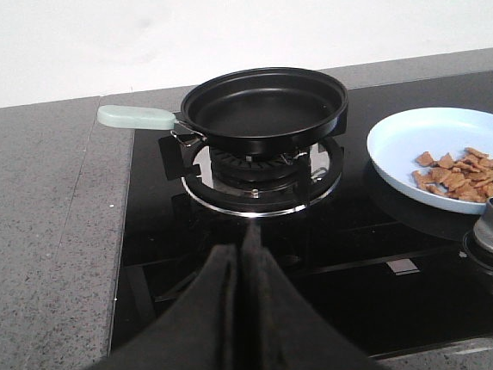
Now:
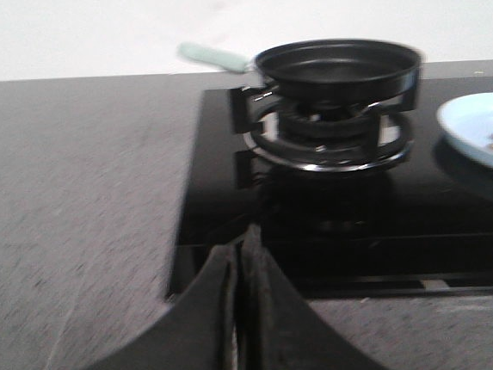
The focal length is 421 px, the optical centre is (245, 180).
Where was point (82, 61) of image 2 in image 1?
[1, 91]
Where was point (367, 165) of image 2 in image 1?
[301, 207]
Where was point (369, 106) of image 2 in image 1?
[296, 153]
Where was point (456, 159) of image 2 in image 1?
[383, 189]
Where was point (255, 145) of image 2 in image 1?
[190, 191]
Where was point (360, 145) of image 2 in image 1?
[293, 186]
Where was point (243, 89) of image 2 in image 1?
[171, 138]
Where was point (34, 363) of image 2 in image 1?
out of view
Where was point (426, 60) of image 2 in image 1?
[356, 63]
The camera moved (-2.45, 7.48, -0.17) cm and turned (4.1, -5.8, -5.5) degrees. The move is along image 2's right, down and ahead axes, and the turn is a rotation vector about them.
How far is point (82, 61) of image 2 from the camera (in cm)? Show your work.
Same point in image 1: (1, 91)
Lens distortion: small
Corrected for the turn = (1, 91) rotated by (-4.1, 5.8, 5.5) degrees = (65, 106)
Disparity in y = 106 - 61 = 45 px
Pixels from centre = 106 - 180 = -74 px
Depth = (focal length * move down - pixels from centre * move ahead) / disparity = (421 * 7.48 - (-74) * (-0.17)) / 45 = (3149.08 - 12.58) / 45 = 3136.5 / 45 = 69.7 cm
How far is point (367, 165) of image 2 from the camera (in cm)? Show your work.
Same point in image 1: (301, 207)
Lens distortion: small
Corrected for the turn = (301, 207) rotated by (-4.1, 5.8, 5.5) degrees = (341, 246)
Disparity in y = 246 - 165 = 81 px
Pixels from centre = 246 - 180 = 66 px
Depth = (focal length * move down - pixels from centre * move ahead) / disparity = (421 * 7.48 - 66 * (-0.17)) / 81 = (3149.08 - (-11.22)) / 81 = 3160.3 / 81 = 39.0 cm
